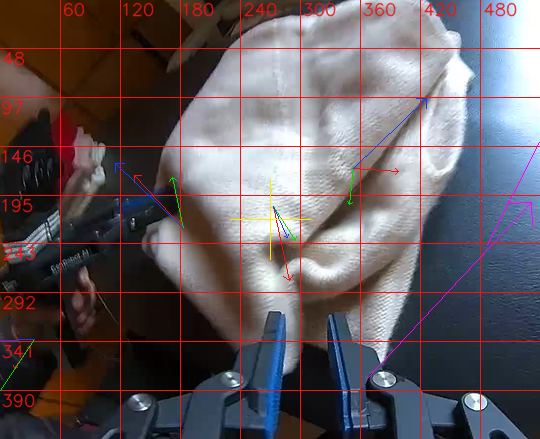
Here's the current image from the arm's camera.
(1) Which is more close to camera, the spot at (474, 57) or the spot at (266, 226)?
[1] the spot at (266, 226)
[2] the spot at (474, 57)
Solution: [1]
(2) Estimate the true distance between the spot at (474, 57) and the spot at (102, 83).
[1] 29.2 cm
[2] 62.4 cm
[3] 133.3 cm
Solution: [3]
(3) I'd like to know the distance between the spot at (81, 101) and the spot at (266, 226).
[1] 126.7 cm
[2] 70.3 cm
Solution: [1]
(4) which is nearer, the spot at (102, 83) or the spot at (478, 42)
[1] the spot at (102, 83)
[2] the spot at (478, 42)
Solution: [2]
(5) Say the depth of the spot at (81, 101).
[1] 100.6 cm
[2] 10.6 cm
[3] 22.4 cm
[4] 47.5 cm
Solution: [1]
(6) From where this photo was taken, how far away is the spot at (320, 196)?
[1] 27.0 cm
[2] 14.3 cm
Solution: [2]
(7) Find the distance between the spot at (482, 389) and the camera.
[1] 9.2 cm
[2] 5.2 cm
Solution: [1]
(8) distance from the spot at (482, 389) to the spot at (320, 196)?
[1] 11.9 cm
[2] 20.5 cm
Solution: [1]
